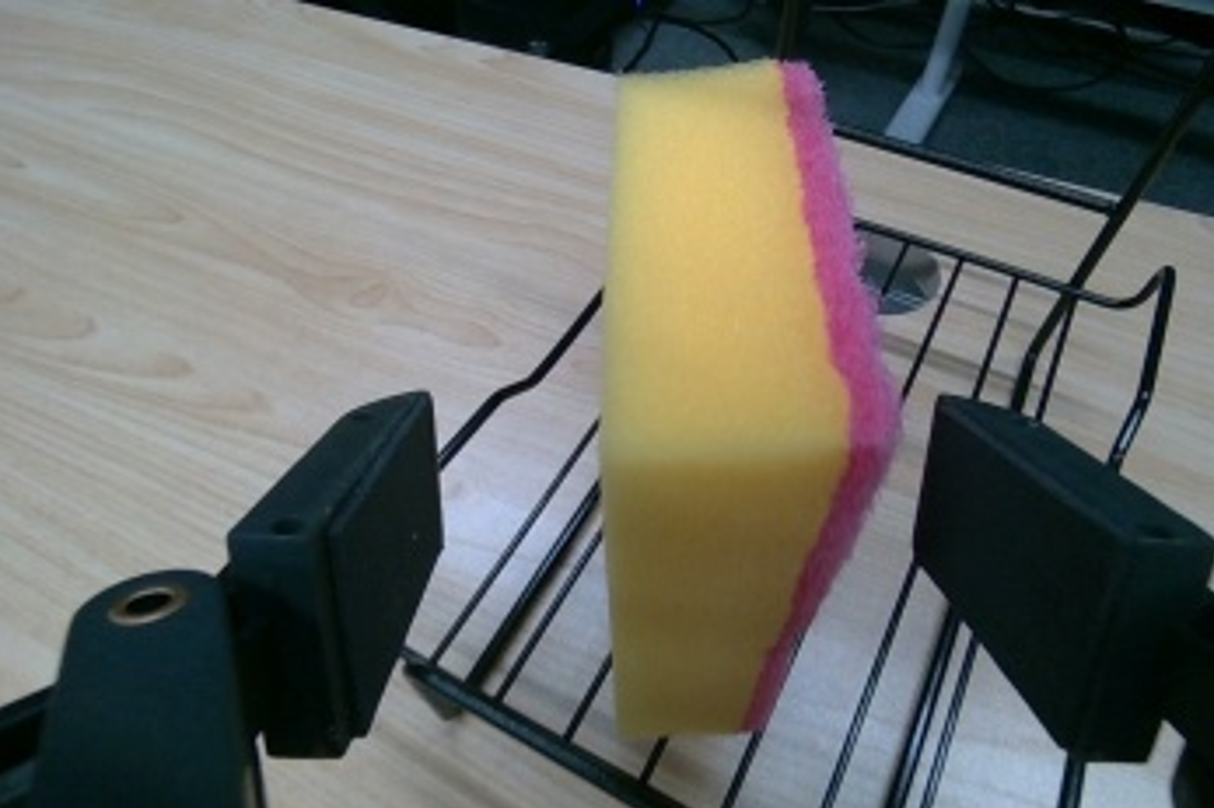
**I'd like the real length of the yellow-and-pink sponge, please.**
11.5 cm

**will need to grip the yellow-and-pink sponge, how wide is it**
3.0 cm

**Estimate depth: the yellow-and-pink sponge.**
7.6 cm

